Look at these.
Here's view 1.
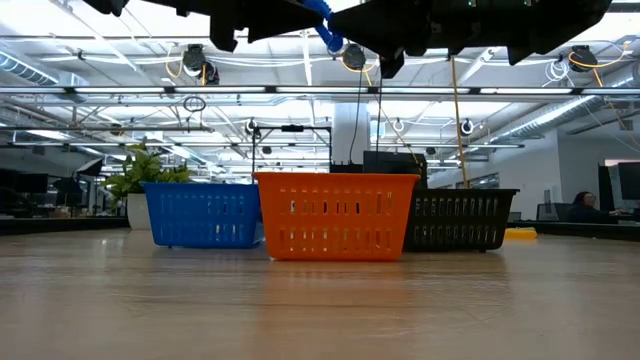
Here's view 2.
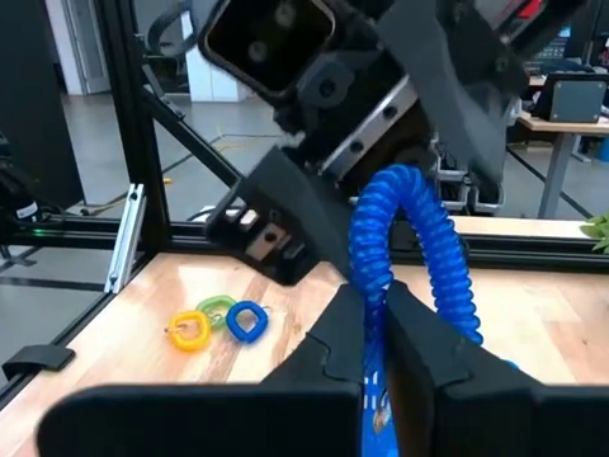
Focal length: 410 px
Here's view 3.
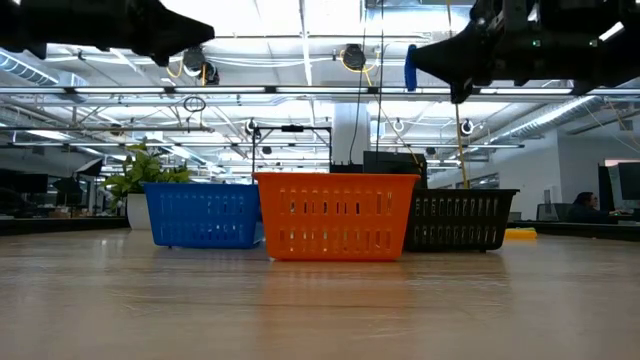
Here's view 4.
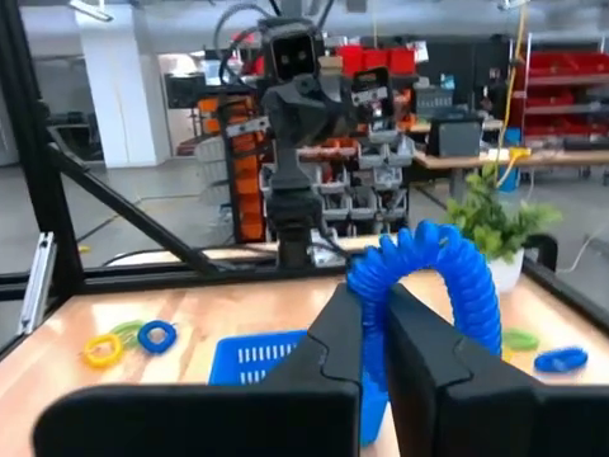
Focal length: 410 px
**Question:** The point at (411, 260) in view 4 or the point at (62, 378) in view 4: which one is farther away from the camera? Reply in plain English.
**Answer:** Farther: the point at (62, 378) in view 4

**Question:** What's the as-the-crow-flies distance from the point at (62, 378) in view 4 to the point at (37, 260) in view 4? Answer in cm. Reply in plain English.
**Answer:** 22.9 cm or so.

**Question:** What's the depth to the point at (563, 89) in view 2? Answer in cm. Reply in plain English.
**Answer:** Roughly 186.5 cm from the viewpoint.

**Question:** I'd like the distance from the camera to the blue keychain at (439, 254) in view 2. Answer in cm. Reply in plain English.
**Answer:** That's 10.0 cm.

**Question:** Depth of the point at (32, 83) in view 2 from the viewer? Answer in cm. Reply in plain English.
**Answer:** About 240.7 cm from the camera.

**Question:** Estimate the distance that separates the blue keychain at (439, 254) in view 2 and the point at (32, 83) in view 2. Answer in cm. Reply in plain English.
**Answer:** I get 292.3 cm.

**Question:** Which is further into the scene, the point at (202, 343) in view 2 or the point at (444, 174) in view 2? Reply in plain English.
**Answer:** The point at (444, 174) in view 2 is the more distant one.

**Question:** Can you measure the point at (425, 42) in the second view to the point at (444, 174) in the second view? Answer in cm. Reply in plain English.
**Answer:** Approximately 208.0 cm.

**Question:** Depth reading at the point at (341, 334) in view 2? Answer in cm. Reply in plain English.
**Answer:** Maybe 7.4 cm.

